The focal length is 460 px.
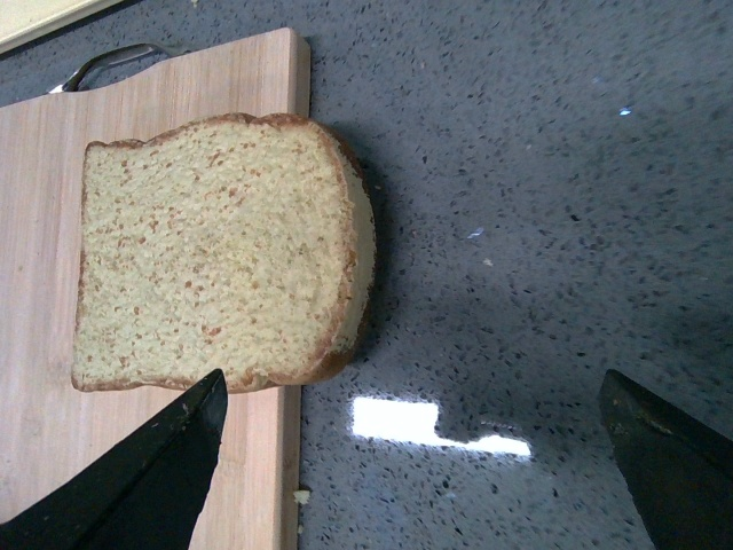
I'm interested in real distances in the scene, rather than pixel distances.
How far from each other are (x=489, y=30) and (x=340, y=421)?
16.1cm

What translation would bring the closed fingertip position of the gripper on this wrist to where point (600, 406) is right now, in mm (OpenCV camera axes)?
(45, 6, 3)

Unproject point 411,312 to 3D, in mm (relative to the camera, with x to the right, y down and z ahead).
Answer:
(17, 12, 174)

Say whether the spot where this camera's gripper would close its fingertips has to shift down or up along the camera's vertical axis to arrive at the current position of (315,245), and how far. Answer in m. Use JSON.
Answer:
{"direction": "up", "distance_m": 0.034}

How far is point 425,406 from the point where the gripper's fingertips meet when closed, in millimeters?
73

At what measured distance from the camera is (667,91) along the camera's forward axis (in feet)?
0.478

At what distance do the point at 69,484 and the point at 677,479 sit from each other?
0.099 metres

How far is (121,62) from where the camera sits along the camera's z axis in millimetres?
248

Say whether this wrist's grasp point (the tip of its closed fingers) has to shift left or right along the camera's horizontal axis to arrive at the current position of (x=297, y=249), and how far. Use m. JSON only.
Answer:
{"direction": "left", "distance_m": 0.032}

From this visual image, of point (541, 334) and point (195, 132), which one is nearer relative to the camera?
point (541, 334)

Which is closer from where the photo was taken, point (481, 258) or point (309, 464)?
point (481, 258)

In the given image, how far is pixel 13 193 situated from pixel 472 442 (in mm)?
285

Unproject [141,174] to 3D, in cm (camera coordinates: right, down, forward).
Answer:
(-9.7, -4.5, 19.5)

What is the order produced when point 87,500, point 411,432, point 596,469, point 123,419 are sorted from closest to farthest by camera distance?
point 87,500
point 596,469
point 411,432
point 123,419

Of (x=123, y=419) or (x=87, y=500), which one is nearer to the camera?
(x=87, y=500)

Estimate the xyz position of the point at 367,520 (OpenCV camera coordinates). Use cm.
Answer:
(0.0, 9.2, 17.4)

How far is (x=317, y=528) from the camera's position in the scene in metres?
0.182

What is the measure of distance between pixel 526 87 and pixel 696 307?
3.65 inches

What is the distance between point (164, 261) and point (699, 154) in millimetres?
194

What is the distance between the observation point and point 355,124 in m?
0.191

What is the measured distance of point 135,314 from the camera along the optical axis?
18.9 centimetres

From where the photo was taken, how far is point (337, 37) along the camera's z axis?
0.199 metres

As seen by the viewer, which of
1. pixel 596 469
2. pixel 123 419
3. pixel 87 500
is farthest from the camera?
pixel 123 419

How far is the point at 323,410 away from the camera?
0.185 m

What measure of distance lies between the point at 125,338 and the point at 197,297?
4.3 cm

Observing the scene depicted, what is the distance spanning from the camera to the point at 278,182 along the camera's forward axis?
163mm

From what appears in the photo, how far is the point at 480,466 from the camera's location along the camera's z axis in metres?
0.159
